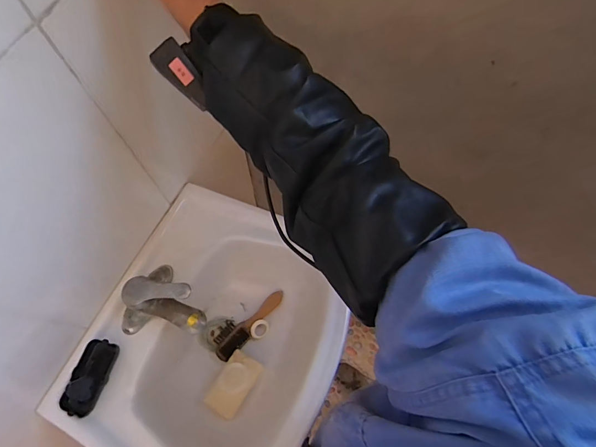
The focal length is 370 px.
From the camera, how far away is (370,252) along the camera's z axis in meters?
0.26

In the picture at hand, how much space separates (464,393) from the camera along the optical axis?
18.6cm

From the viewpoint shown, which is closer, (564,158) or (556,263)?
(564,158)

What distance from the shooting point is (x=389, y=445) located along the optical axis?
24.7 cm

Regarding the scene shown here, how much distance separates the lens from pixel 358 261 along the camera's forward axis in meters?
0.27

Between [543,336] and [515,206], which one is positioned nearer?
[543,336]

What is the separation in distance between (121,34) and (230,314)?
1.727 feet

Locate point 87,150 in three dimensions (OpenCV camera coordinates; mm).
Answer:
(-267, -93, 465)

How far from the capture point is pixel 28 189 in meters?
0.42

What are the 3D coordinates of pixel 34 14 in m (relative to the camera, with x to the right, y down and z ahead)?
(-0.234, -0.186, 0.327)

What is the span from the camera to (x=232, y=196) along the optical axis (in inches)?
28.65

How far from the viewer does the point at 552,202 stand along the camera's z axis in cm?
73.0

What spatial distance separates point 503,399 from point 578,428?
1.16 inches

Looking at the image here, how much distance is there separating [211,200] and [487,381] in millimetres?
582

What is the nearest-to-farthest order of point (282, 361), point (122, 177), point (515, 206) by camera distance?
1. point (122, 177)
2. point (282, 361)
3. point (515, 206)

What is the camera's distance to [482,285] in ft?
0.70

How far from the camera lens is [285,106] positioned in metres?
0.32

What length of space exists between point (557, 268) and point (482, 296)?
0.84 metres

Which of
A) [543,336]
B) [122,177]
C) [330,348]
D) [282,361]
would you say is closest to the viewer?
[543,336]

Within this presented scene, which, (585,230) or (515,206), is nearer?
(585,230)

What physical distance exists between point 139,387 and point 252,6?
619 millimetres

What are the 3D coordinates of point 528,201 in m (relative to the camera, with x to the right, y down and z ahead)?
(0.499, -0.047, 0.796)

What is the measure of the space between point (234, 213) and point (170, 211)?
0.12 meters
